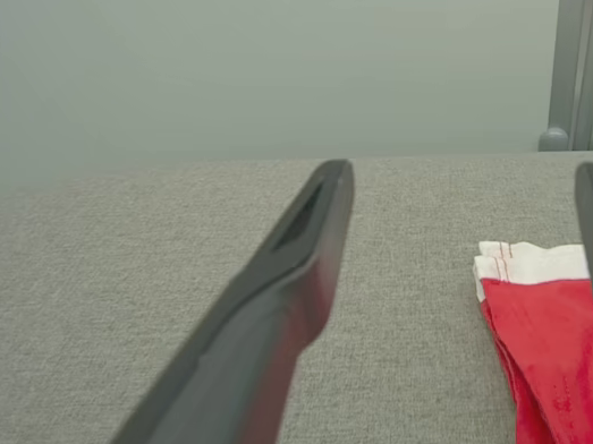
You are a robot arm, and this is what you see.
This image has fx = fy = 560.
### Depth to the spot at pixel (142,213), please.
Options: 16 in | 39 in | 25 in
16 in

### Depth to the spot at pixel (335,201), please.
Options: 3 in | 4 in
4 in

### Depth to the spot at pixel (108,90), please.
Options: 30 in | 57 in
30 in

### Depth to the spot at pixel (25,100), please.
Options: 16 in | 31 in
31 in

### Depth to the spot at pixel (541,181), please.
Options: 3 in | 29 in | 7 in | 14 in
14 in

### Depth to the spot at pixel (389,416), please.
Options: 17 in | 9 in | 31 in
9 in

### How far do you reckon the spot at pixel (541,181) is from the spot at pixel (25,100)?
Options: 9 in | 16 in | 45 in | 27 in
27 in

### How far into the scene is the spot at pixel (392,135), counting from the camera?
Options: 28 in | 50 in
28 in

